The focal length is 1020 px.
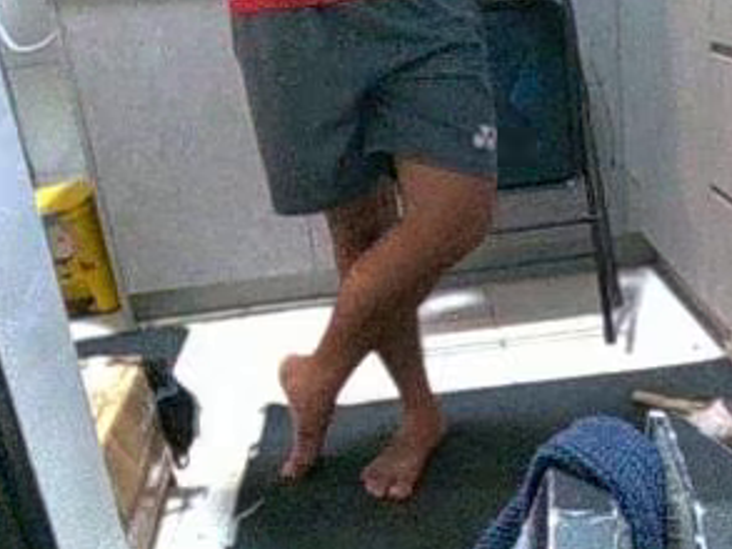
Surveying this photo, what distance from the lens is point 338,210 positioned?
4.923 feet

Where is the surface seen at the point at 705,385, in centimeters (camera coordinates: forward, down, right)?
(165.8, 18.8, 57.3)

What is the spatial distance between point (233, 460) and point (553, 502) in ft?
5.38

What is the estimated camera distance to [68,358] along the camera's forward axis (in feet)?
3.96

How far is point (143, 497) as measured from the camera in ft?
4.74

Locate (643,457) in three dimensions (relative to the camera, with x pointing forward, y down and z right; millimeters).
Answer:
(87, 16, 25)

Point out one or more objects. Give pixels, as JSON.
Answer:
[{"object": "person", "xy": [358, 51]}]

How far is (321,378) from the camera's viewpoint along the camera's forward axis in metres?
1.54

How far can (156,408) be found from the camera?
1560 millimetres

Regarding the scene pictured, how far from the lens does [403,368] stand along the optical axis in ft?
5.16

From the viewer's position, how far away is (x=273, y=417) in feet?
5.91

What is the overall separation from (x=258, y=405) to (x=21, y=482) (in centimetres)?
82.6

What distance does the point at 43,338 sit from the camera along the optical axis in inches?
45.30
